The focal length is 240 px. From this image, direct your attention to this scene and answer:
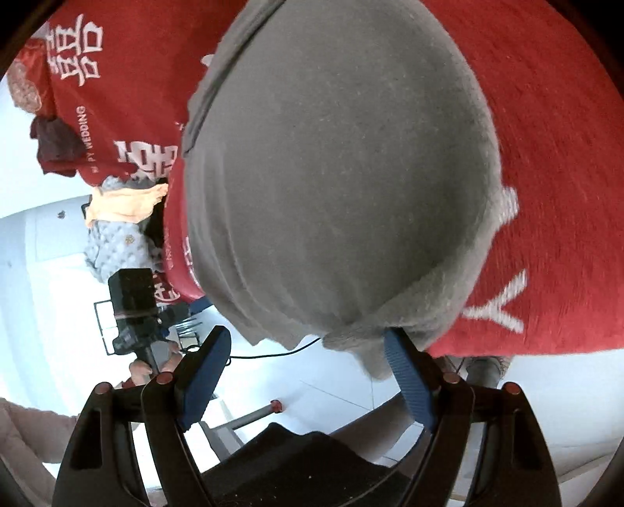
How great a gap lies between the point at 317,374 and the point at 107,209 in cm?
126.8

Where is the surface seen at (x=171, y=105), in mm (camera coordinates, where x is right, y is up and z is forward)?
(-374, 428, 467)

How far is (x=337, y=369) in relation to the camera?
962 millimetres

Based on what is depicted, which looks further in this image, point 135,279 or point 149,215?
point 149,215

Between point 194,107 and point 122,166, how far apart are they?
68.4 cm

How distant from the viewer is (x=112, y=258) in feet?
2.830

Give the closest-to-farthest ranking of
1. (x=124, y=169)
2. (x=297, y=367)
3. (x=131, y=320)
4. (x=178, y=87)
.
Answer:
(x=131, y=320) < (x=178, y=87) < (x=124, y=169) < (x=297, y=367)

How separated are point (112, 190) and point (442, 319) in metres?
1.292

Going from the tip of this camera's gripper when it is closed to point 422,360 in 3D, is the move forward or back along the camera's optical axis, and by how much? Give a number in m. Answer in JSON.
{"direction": "back", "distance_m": 0.049}

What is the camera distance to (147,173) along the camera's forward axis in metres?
0.772

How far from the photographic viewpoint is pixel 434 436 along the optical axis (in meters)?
0.047

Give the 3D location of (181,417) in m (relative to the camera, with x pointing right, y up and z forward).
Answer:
(-0.041, -0.048, 0.058)

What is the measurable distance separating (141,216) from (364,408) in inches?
50.19

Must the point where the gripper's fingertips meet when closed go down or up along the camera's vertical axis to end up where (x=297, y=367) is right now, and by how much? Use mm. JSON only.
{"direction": "down", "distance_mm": 480}

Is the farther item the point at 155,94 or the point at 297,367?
the point at 297,367

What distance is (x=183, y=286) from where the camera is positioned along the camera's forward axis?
79.3 centimetres

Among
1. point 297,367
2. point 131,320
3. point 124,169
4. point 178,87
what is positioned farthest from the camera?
point 297,367

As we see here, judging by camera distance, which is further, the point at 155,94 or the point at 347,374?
the point at 347,374

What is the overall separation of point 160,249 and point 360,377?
1029 millimetres

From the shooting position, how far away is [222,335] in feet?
0.333

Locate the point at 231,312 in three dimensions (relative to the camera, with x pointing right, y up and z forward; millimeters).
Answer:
(-94, -54, 272)

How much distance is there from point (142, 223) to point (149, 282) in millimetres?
845

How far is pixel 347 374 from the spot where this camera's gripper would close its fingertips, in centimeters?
90.3

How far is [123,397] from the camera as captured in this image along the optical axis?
58 millimetres

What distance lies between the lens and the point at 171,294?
108.2 centimetres

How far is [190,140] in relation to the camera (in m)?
0.320

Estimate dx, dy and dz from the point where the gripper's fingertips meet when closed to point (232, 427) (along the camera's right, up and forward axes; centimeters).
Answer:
(-47.6, -93.1, 104.3)
